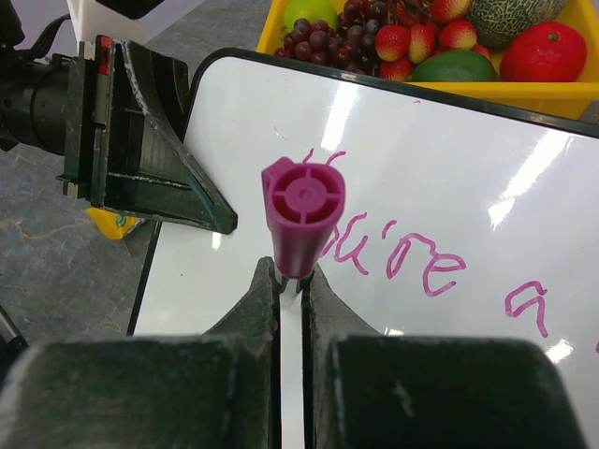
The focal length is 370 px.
pixel (104, 118) z distance from camera - 21 centimeters
pixel (34, 101) z distance from camera - 22 centimeters
pixel (211, 168) z distance from camera - 24 centimeters
pixel (125, 94) z distance from camera - 21 centimeters
